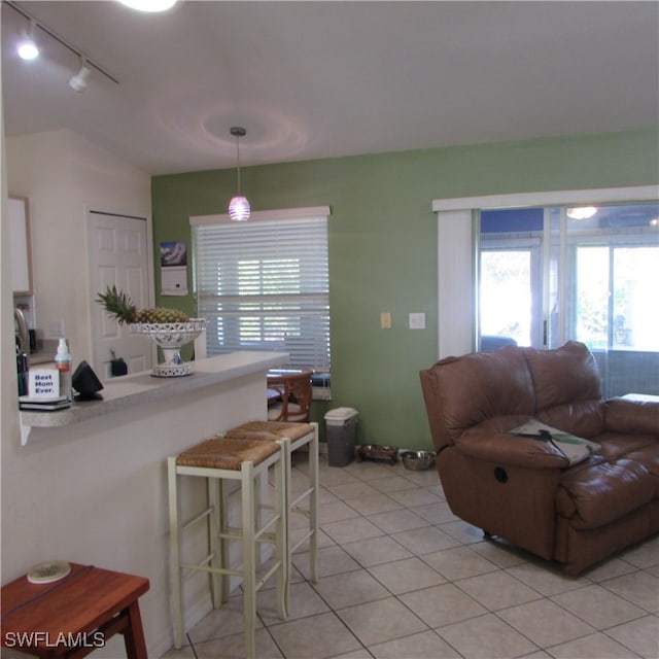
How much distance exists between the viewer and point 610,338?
3984 millimetres

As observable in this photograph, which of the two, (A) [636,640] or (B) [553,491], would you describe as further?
(B) [553,491]

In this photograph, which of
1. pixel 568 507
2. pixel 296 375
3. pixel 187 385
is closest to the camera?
pixel 187 385

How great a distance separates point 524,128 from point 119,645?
379 centimetres

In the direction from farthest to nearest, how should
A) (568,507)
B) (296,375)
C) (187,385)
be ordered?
(296,375) → (568,507) → (187,385)

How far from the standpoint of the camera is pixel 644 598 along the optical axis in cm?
236

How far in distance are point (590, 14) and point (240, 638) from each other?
3238 mm

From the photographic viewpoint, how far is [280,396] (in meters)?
4.24

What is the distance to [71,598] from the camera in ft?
4.28

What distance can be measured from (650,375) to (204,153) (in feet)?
12.7

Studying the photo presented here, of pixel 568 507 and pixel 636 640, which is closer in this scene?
pixel 636 640

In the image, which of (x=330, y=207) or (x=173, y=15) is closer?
(x=173, y=15)

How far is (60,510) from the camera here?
5.24ft

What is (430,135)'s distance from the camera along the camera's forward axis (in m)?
3.89

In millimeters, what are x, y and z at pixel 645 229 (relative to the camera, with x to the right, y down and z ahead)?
(2319, -738, 3855)

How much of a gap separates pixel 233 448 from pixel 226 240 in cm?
303

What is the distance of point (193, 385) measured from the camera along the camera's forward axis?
2.05 meters

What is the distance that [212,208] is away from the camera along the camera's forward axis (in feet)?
15.5

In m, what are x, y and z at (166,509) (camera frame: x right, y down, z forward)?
(-0.65, 0.72, 2.10)

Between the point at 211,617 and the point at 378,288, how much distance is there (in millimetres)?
2761

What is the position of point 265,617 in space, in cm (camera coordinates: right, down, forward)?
(-28, 123, 225)

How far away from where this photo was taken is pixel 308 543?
117 inches

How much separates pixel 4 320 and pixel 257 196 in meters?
3.37
